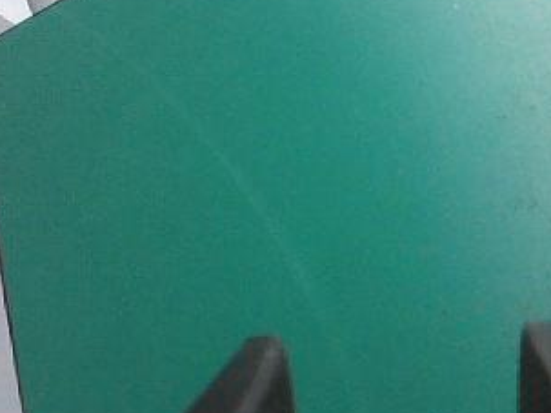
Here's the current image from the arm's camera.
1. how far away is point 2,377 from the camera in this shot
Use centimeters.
159.6 centimeters.
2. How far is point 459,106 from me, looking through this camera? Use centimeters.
49.2 centimeters.
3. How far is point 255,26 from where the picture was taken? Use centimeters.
57.3 centimeters.
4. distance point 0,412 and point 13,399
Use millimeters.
29 millimeters.
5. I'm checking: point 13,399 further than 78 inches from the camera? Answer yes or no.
No.
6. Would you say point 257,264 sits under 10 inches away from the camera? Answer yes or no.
No.
